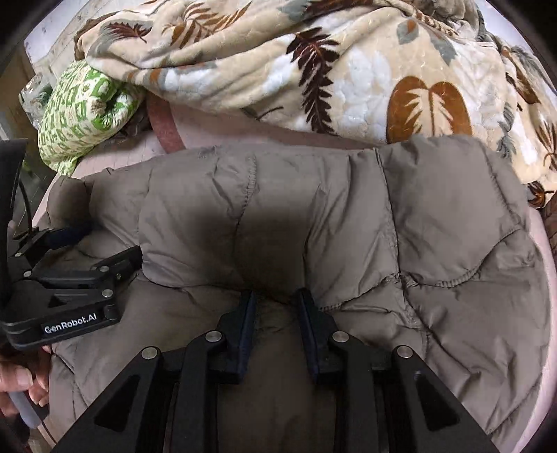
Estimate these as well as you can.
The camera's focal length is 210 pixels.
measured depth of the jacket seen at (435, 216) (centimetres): 9.2
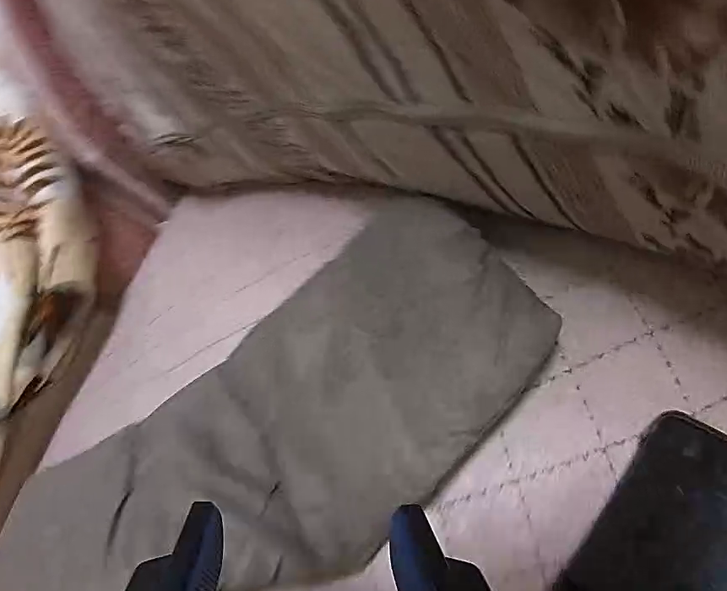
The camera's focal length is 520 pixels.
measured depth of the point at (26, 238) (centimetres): 42.0
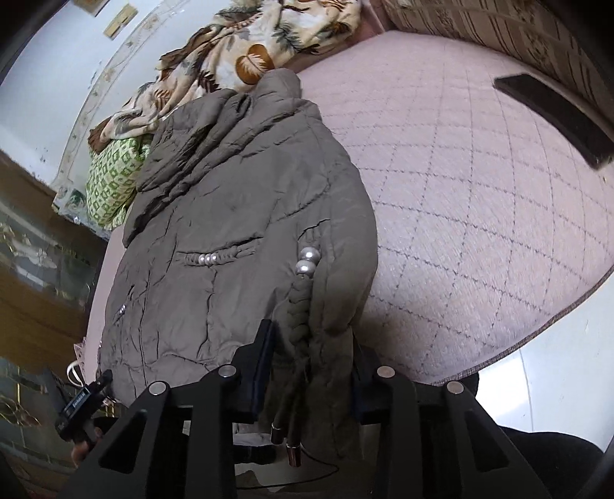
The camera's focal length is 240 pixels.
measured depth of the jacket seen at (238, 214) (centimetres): 21.0
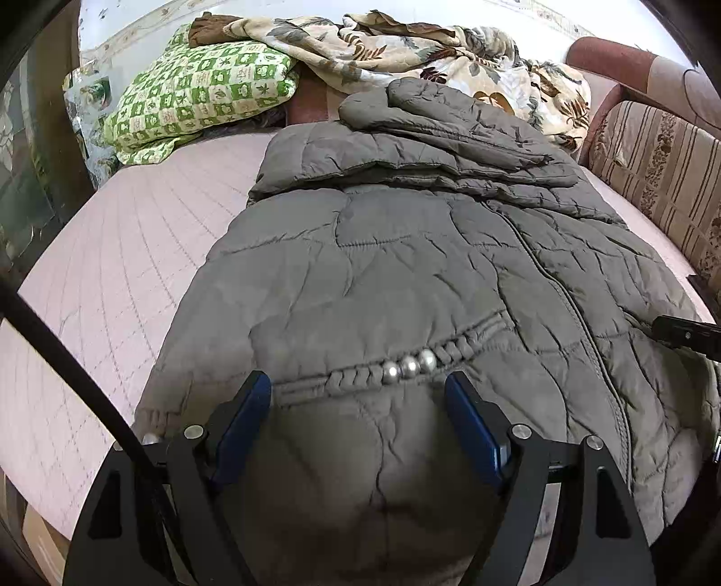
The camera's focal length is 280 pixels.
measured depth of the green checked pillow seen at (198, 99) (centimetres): 38.8
